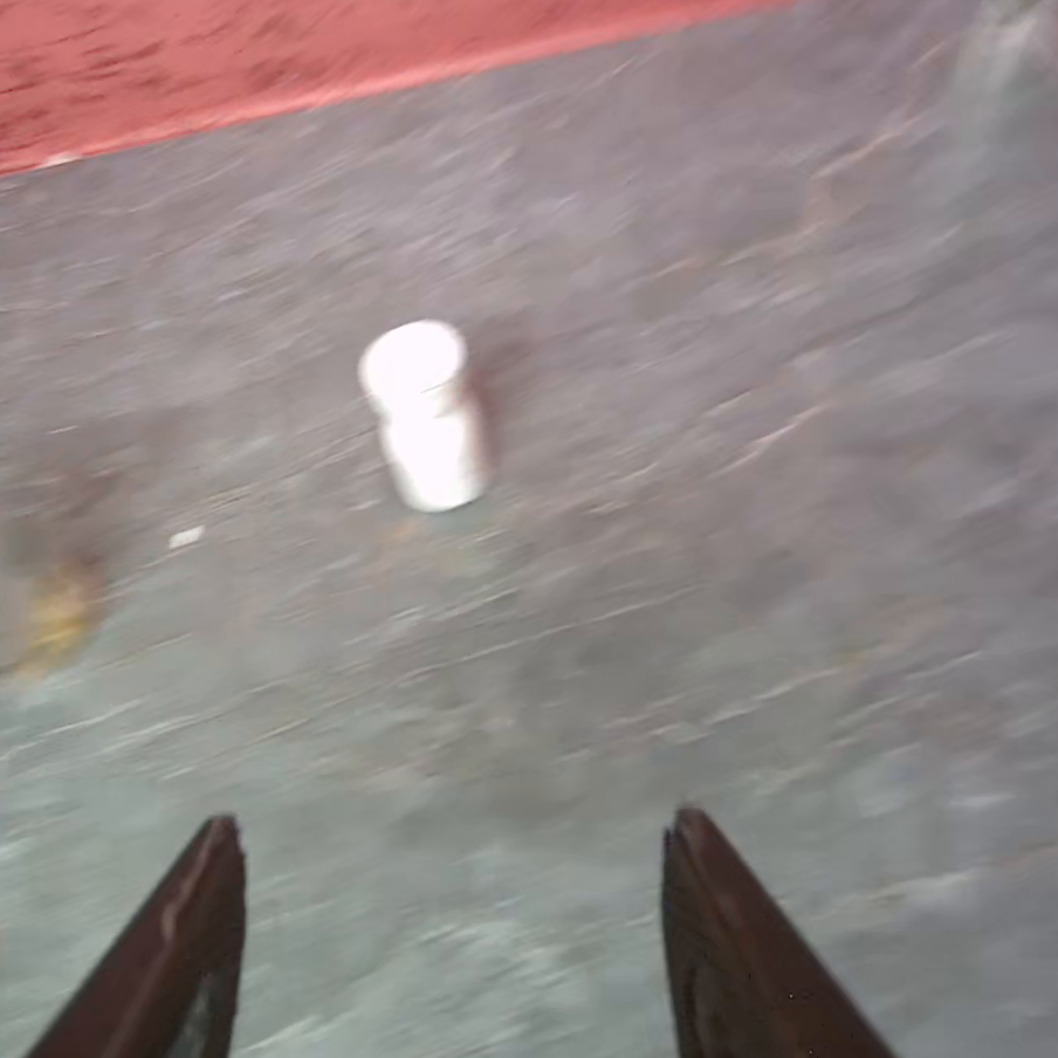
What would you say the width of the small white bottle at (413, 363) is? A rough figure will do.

37 mm

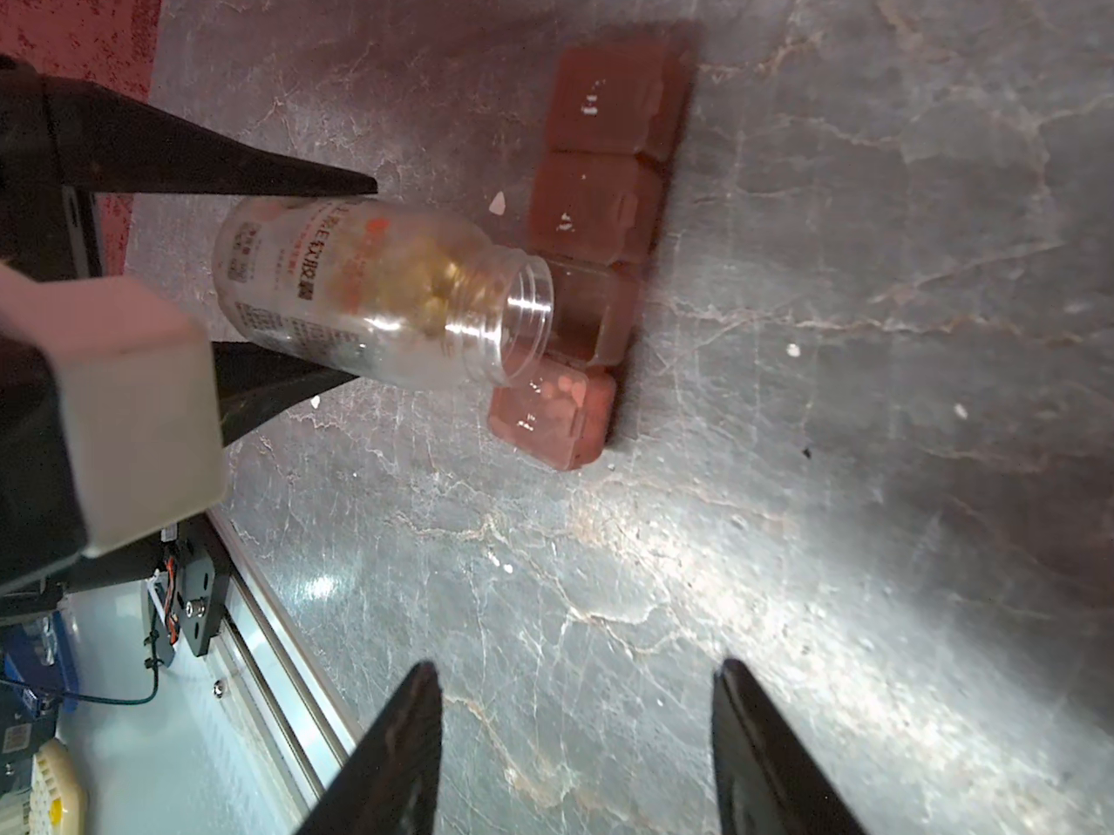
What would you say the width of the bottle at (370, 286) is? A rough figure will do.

46 mm

